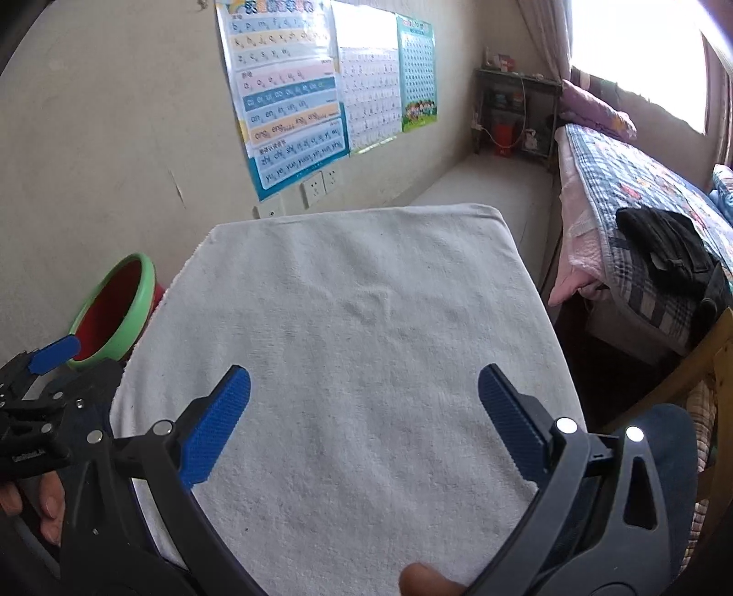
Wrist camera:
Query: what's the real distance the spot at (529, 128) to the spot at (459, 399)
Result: 2381 mm
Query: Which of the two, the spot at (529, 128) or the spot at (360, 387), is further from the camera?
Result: the spot at (529, 128)
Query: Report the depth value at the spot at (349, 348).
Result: 284 mm
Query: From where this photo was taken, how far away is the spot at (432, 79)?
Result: 1147 mm
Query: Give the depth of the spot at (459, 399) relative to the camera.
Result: 232 mm
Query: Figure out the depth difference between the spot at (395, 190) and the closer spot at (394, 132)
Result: 190 mm
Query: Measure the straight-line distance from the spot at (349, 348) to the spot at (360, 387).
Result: 46 mm
